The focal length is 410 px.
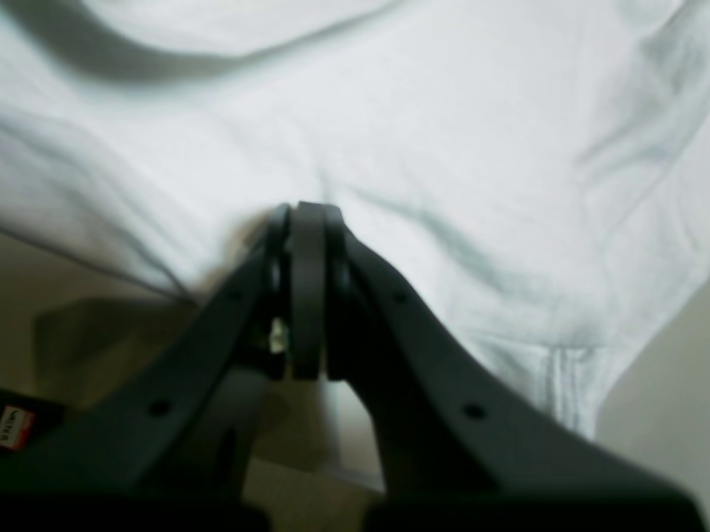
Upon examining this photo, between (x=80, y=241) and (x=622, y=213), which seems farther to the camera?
(x=622, y=213)

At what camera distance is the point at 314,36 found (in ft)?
0.372

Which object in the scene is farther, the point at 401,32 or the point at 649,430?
the point at 649,430

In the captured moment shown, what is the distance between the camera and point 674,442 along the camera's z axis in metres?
0.181

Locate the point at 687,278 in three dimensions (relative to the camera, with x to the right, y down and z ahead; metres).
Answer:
(0.123, 0.005, 0.163)

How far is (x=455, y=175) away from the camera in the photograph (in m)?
0.133

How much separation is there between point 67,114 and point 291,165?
60 millimetres

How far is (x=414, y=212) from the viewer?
130 millimetres

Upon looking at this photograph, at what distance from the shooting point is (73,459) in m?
0.046

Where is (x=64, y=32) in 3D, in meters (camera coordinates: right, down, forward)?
(-0.072, -0.058, 0.093)

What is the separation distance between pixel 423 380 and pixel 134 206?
0.086 meters

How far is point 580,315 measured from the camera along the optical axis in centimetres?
14.9

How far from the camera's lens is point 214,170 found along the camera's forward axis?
0.112 meters

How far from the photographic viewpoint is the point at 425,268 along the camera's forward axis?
0.129 meters

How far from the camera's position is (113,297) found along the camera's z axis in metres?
0.106

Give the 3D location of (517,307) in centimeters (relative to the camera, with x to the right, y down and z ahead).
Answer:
(5.3, 1.4, 14.0)

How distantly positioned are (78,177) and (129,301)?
0.115ft

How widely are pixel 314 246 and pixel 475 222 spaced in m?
0.063

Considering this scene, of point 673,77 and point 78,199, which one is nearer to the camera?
point 78,199

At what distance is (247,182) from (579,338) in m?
0.126

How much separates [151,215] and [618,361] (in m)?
0.171
